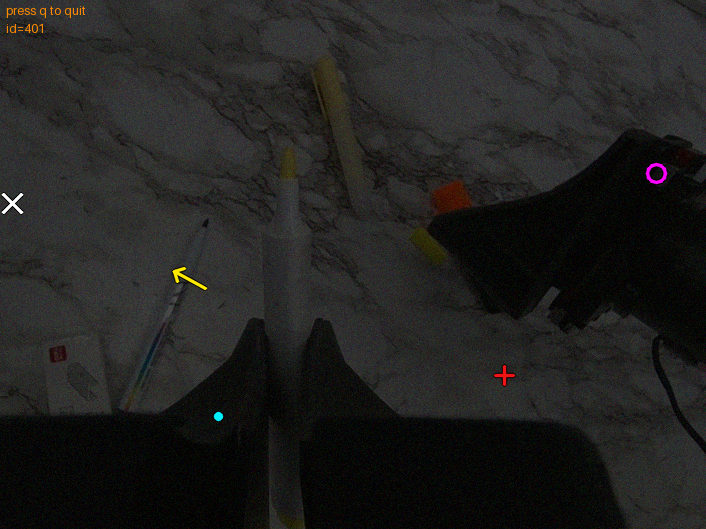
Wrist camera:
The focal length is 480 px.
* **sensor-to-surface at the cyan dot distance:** 0.075 m
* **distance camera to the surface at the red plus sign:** 0.372 m
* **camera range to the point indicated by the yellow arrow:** 0.300 m
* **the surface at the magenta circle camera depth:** 0.207 m
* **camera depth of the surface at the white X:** 0.272 m
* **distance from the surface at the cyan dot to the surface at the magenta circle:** 0.207 m
